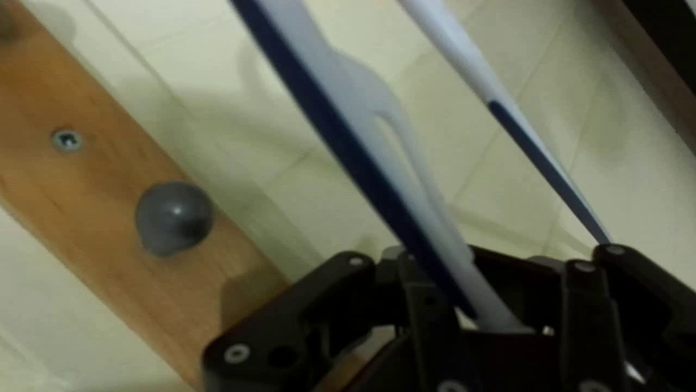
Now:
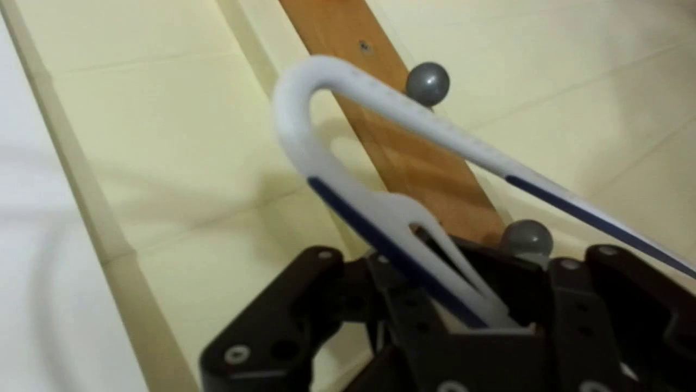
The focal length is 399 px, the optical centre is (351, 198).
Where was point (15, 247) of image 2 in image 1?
out of view
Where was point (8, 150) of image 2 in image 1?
out of view
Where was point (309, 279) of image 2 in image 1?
on the gripper
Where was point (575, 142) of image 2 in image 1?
[430, 132]
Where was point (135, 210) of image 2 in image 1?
out of view
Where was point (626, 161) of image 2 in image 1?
[485, 136]
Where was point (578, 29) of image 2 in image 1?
out of view
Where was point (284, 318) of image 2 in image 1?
on the gripper
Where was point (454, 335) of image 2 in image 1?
on the gripper
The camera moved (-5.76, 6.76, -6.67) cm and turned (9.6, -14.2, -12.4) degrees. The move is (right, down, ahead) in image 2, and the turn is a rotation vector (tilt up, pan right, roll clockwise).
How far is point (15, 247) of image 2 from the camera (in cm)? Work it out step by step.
Same point in image 1: out of view, so can't triangulate
Depth by eye ~ 13.7 cm
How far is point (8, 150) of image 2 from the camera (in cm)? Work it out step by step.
Same point in image 1: out of view, so can't triangulate
Depth by eye ~ 14.7 cm
